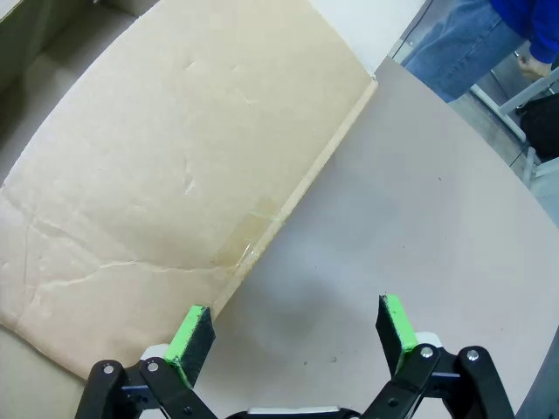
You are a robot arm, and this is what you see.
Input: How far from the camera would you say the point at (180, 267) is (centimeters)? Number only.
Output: 14.0
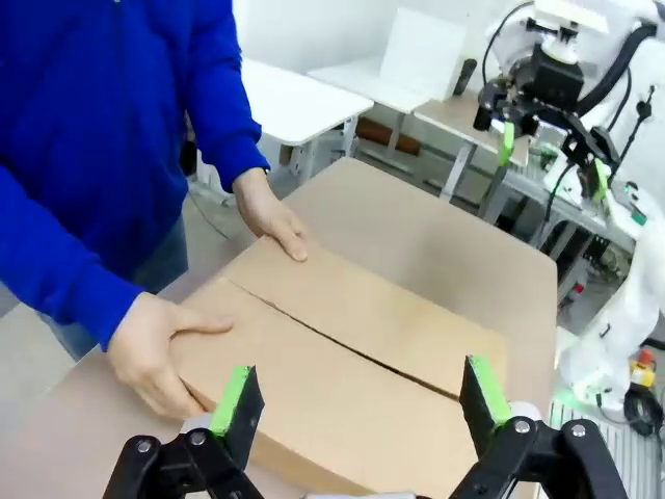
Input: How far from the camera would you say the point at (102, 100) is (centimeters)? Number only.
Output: 35.4
